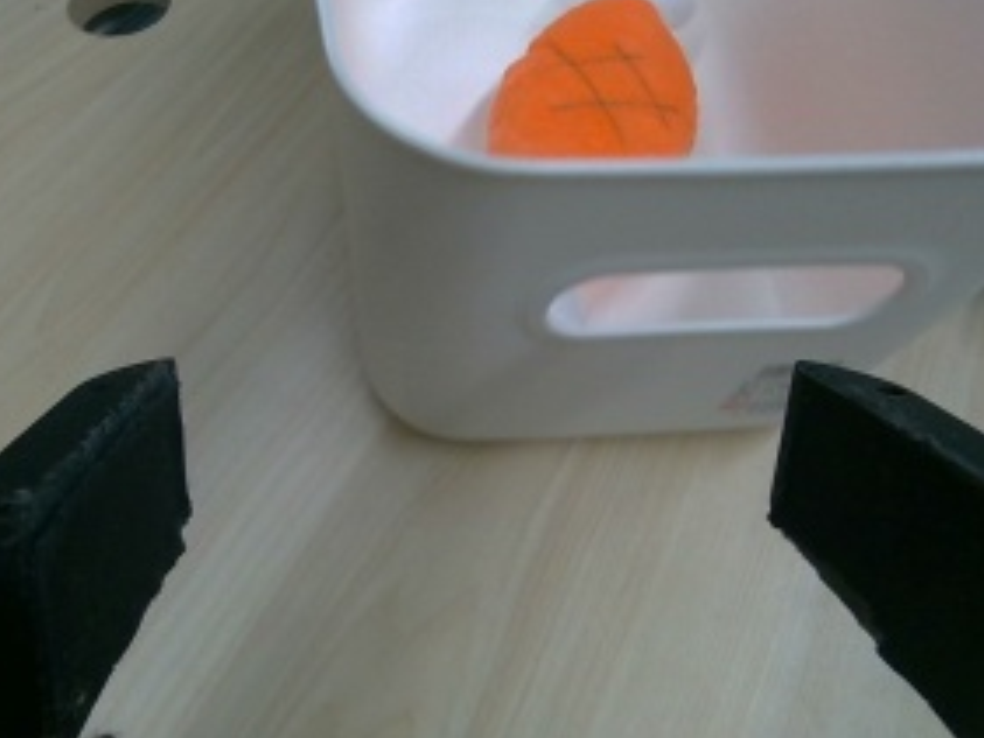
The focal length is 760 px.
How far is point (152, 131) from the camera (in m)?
0.329
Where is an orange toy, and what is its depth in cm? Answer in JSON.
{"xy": [597, 99], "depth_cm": 27.3}
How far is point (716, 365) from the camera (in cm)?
21.6
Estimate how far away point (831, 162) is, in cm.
14.9
